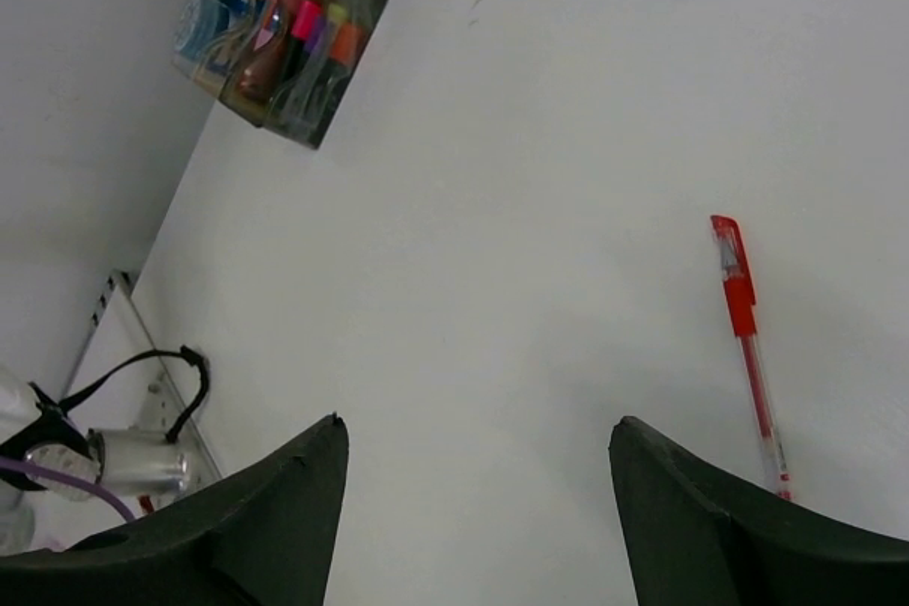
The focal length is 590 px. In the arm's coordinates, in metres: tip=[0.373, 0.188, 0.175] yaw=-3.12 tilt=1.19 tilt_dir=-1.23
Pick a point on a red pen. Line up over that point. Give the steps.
Red pen: pixel (737, 277)
Where the gripper would land: (712, 450)
Gap right in the picture: about 0.023 m
Gap up in the picture: about 0.085 m
Picture right, in the arm's axes = (cos(yaw), sin(yaw)) = (cos(-3.12), sin(-3.12)) = (-1.000, -0.022)
Picture up, in the arm's axes = (-sin(yaw), cos(yaw)) = (0.022, -1.000)
Move = gap right * picture right + gap up * picture up = 0.023 * (-1.000, -0.022) + 0.085 * (0.022, -1.000) = (-0.021, -0.086) m
Target = tip + move = (0.373, 0.188) + (-0.021, -0.086) = (0.352, 0.102) m
Distance to move = sqrt((-0.021)^2 + (-0.086)^2) = 0.089 m
Already lined up (within 0.02 m)? 0.089 >= 0.02, so no
